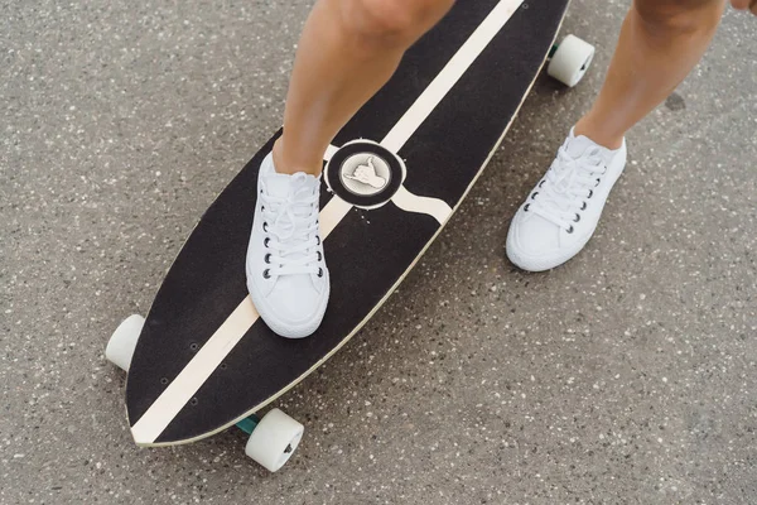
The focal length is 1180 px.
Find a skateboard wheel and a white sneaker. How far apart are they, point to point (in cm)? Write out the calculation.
Skateboard wheel: pixel (274, 439), depth ≈ 135.5 cm
White sneaker: pixel (287, 253), depth ≈ 135.7 cm
Offset in the image plane ≈ 21.4 cm
Depth offset = 135.7 - 135.5 = 0.2 cm
Straight-line distance = √(offset in the image plane² + depth offset²) = √(21.4² + 0.2²) = 21.4 cm
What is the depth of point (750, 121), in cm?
167.4
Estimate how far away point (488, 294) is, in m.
1.519
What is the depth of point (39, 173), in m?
1.569
